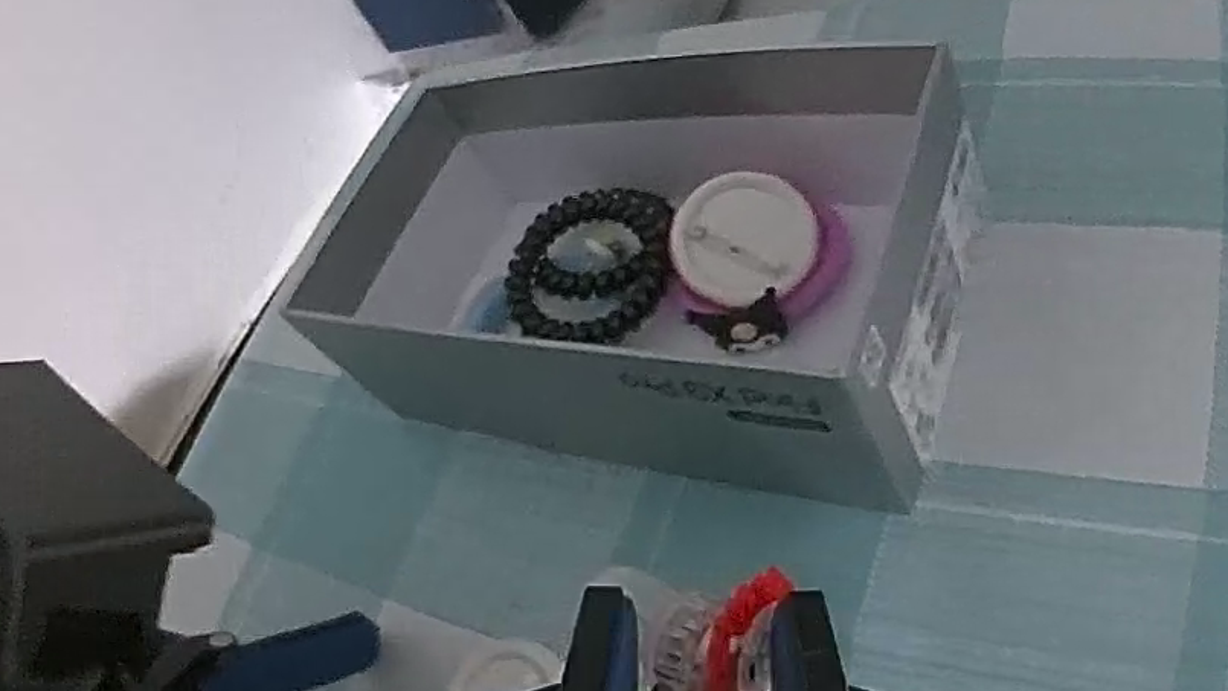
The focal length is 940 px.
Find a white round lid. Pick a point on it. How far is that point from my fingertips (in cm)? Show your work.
Where the fingertips would meet: pixel (715, 634), depth ≈ 12.9 cm
White round lid: pixel (745, 235), depth ≈ 25.6 cm
Forward = object depth - fingertip depth = 25.6 - 12.9 = 12.7 cm
Right of the fingertips ≈ 0.9 cm
Down from the fingertips ≈ -7.5 cm
Distance = √(forward² + right² + down²) = √(12.7² + 0.9² + (-7.5)²) = 14.8 cm
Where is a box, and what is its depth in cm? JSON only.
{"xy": [830, 414], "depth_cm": 18.5}
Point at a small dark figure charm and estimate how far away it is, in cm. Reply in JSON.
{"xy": [754, 325], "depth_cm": 25.4}
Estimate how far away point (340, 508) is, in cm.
29.7
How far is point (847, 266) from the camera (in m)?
0.263
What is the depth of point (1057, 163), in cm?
25.7
